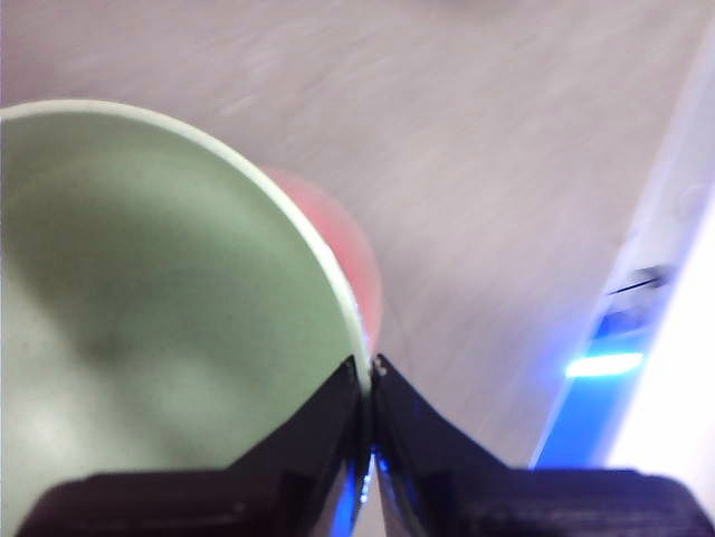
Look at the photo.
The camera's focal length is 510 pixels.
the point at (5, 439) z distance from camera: 15.9 cm
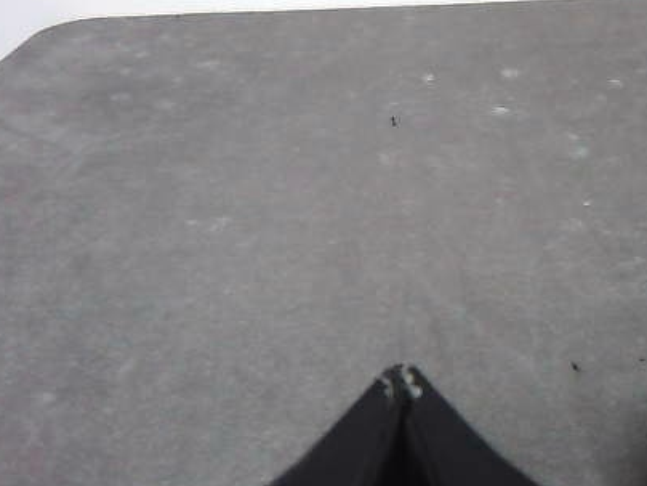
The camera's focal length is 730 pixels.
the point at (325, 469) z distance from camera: 9.3 cm
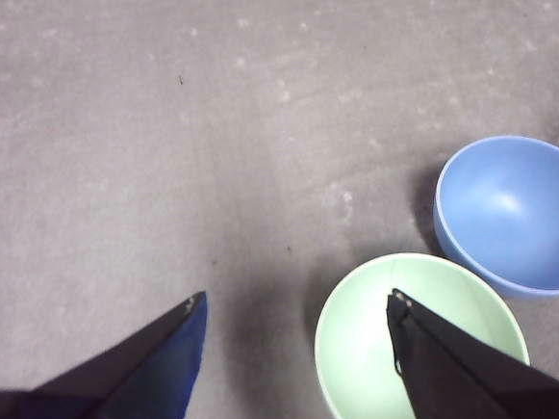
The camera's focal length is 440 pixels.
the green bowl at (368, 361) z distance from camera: 36.4 cm
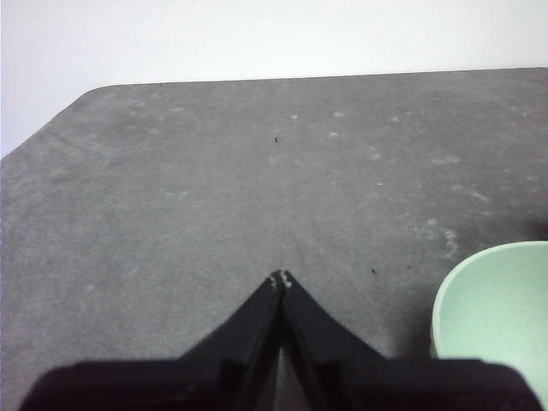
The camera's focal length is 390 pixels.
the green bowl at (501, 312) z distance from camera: 22.1 cm
